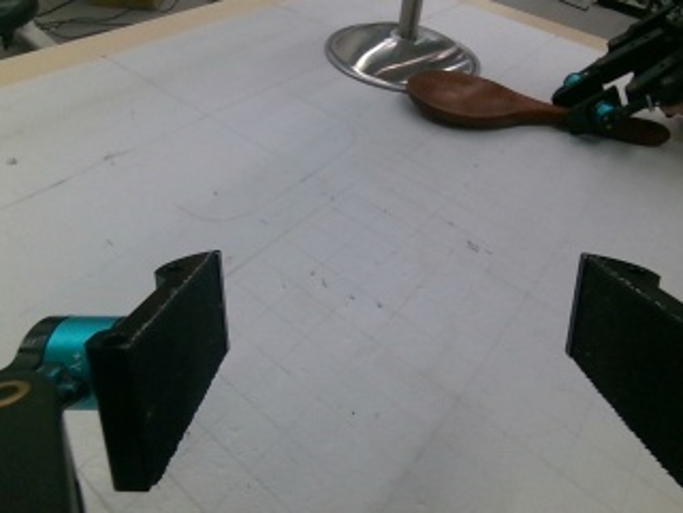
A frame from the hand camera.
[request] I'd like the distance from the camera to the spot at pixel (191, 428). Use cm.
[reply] Roughly 18.5 cm.
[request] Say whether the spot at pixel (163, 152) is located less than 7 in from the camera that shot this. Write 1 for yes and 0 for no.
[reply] 0
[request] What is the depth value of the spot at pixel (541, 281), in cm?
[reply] Approximately 25.5 cm.
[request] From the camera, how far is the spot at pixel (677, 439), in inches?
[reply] It's 2.7 in away.
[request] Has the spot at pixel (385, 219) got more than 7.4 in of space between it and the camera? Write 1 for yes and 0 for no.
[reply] 1
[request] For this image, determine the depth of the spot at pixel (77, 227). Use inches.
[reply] The camera is 10.0 in from the spot at pixel (77, 227).
